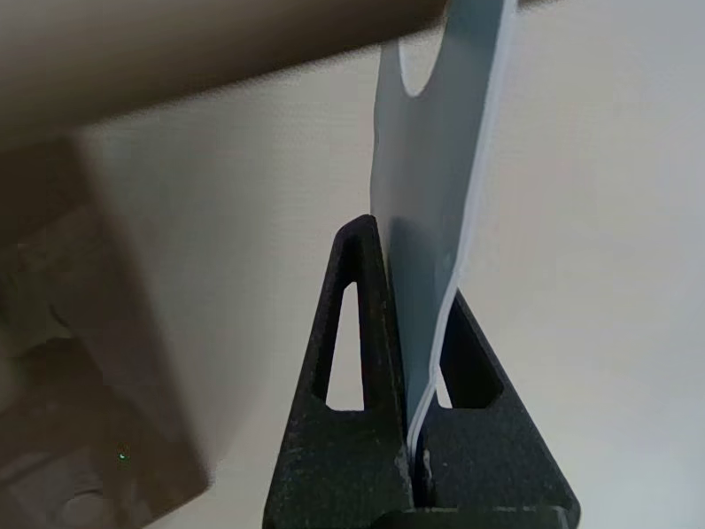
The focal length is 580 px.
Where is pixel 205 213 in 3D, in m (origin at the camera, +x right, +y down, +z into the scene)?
(-0.044, -0.015, 0.170)

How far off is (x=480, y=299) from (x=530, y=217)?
4.2 centimetres

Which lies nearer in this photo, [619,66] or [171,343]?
[171,343]

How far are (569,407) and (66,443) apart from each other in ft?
1.040

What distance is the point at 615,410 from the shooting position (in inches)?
16.97

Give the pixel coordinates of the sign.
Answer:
(441, 161)

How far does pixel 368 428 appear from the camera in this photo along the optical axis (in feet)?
0.277

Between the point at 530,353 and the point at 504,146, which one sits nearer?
the point at 504,146

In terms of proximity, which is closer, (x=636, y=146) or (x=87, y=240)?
(x=87, y=240)

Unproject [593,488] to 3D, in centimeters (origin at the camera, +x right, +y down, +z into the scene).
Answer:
(19.9, 18.6, 48.8)

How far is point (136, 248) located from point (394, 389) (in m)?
0.101

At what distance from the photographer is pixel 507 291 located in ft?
0.902

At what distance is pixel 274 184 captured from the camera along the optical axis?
0.177 m

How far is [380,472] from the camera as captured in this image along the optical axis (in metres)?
0.077

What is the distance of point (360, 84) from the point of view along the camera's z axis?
0.177 metres

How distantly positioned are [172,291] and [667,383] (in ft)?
1.399

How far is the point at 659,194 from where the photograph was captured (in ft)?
1.032

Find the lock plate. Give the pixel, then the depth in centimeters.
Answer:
(54, 304), 12.8 centimeters

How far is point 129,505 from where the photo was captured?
0.173 metres
